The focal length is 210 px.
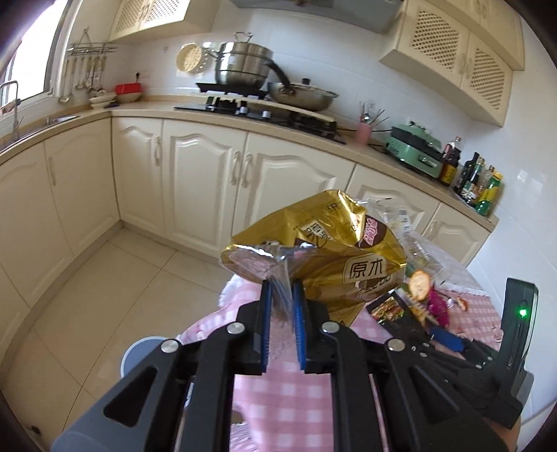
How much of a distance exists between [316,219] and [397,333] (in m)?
0.187

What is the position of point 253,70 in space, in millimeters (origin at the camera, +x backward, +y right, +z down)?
(-786, -127, -757)

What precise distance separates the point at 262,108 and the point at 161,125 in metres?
0.446

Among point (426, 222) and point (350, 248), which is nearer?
point (350, 248)

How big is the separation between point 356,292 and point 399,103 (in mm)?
1302

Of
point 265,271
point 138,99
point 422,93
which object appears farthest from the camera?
point 138,99

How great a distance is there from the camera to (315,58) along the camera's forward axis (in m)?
0.909

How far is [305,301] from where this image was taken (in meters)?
0.100

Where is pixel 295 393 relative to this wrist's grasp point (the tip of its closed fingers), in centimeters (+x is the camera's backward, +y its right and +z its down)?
(-1.2, 1.2, 10.1)

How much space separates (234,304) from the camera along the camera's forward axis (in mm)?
221

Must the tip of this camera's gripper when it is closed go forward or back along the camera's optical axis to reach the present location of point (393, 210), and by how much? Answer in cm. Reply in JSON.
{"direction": "forward", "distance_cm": 25.9}

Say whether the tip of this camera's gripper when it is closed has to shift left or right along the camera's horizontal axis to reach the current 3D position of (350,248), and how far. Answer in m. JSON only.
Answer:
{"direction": "right", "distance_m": 0.041}

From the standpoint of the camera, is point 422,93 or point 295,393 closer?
point 295,393

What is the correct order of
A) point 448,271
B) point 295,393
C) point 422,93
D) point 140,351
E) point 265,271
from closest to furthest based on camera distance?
point 265,271, point 295,393, point 448,271, point 140,351, point 422,93

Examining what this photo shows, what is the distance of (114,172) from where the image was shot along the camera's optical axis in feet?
3.002

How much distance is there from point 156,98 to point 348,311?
1.744 meters

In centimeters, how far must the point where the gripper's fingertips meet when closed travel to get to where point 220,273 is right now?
104.0

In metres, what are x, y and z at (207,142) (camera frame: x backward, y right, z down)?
(-0.752, -0.286, -0.355)

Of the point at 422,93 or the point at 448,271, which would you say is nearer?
the point at 448,271

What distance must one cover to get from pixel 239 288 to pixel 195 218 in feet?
2.694

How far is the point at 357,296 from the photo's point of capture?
0.424 ft

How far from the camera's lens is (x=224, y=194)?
0.866 metres

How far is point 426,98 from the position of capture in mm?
874

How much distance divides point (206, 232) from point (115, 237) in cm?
70.4

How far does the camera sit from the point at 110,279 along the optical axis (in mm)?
844

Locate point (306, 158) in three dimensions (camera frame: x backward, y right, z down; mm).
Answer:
(-721, 92, -262)

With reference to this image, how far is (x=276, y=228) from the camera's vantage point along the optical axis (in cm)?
12.6
